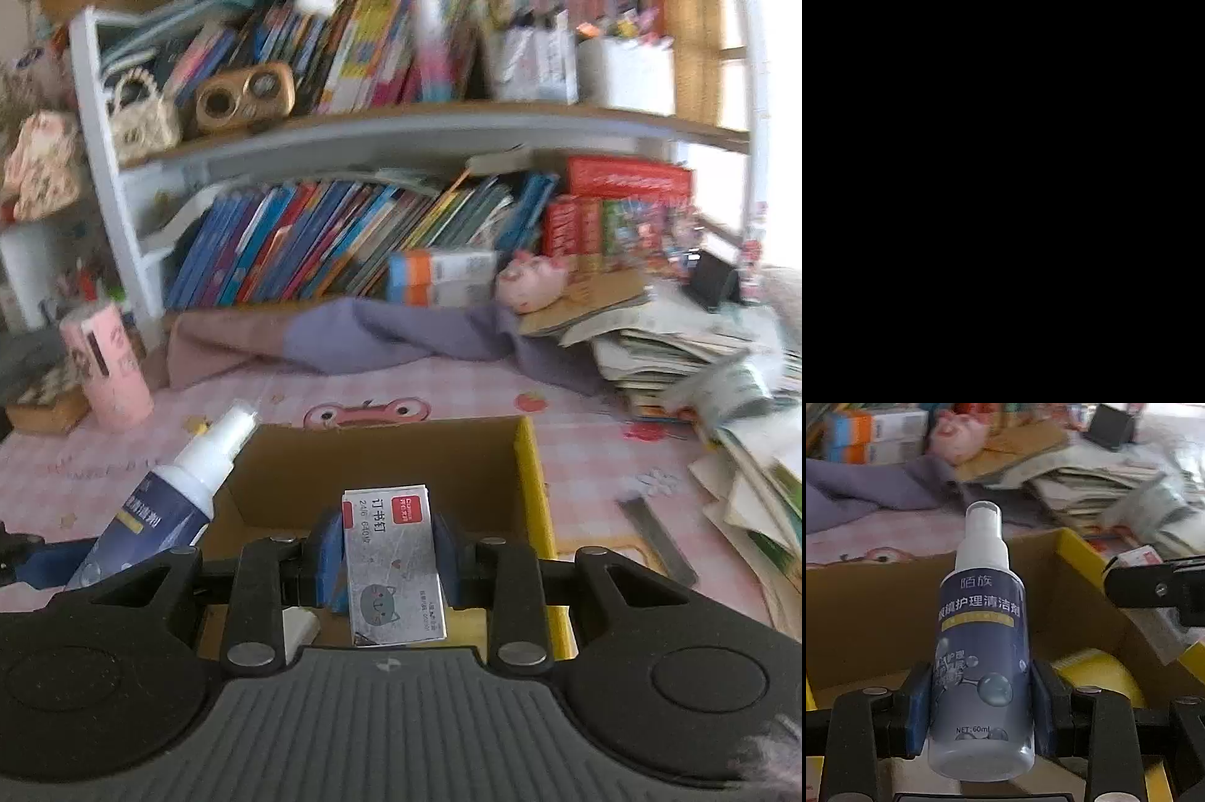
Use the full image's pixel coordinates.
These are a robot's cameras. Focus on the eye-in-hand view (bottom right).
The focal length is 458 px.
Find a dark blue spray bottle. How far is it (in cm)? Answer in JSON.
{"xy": [981, 665], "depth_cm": 12.5}
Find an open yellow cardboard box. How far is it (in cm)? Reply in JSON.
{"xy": [1082, 561], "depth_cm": 37.0}
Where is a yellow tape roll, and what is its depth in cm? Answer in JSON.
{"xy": [1098, 673], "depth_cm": 29.5}
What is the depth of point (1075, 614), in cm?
38.7
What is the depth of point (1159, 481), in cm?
59.1
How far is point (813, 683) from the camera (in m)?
0.345
